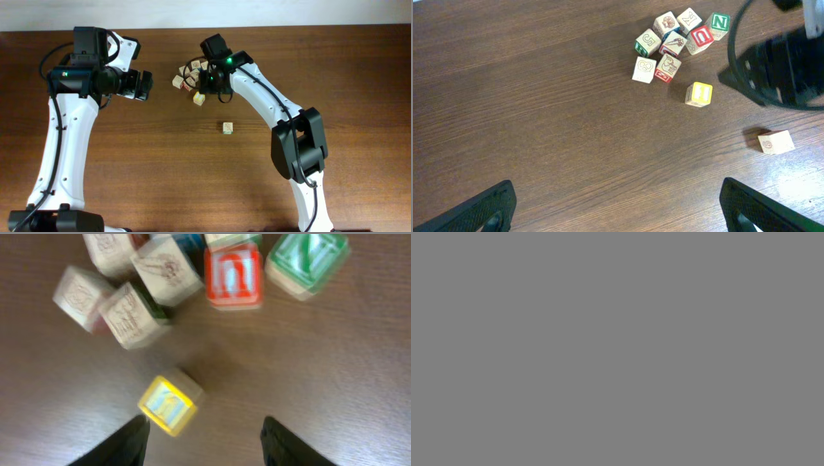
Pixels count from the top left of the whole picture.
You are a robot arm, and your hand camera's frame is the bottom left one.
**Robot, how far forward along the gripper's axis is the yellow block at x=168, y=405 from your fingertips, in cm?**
About 4.0 cm

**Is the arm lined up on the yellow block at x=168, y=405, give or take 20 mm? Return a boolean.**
False

